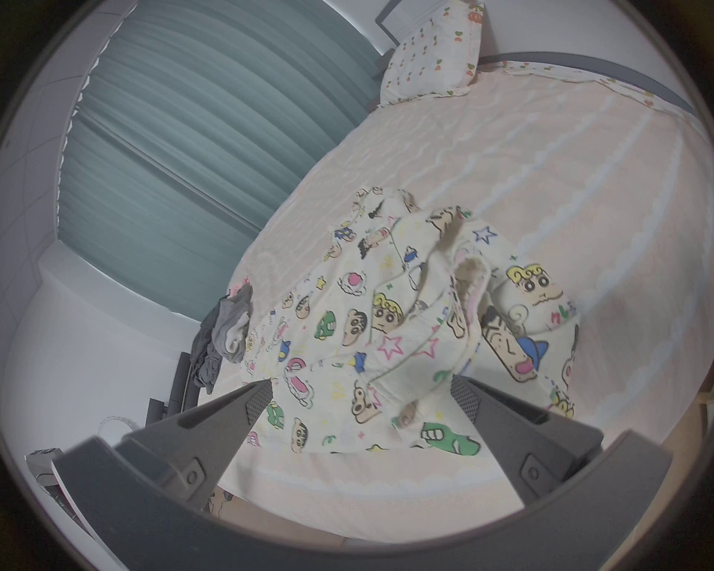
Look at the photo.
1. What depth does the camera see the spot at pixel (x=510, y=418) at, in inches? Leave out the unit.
1.7
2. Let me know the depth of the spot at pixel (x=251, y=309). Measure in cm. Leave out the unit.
61.4
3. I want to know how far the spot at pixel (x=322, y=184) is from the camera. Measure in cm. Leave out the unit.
73.6
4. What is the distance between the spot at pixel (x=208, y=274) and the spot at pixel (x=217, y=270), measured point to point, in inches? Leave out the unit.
5.4
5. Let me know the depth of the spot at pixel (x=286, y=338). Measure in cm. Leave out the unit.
33.5
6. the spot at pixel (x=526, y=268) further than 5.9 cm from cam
yes
